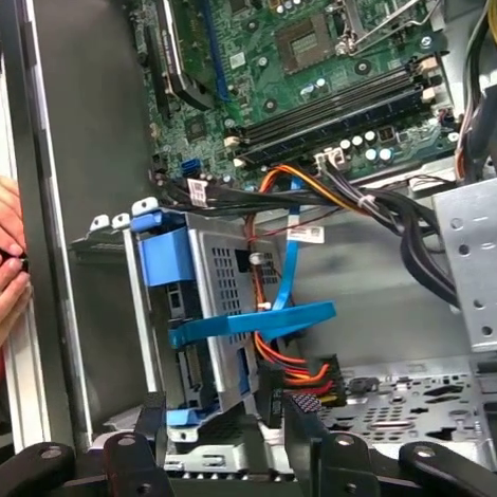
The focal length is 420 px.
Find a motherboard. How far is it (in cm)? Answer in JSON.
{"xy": [262, 78], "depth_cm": 35.5}
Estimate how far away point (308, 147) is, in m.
0.324
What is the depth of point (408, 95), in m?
0.276
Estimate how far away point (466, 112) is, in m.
0.275
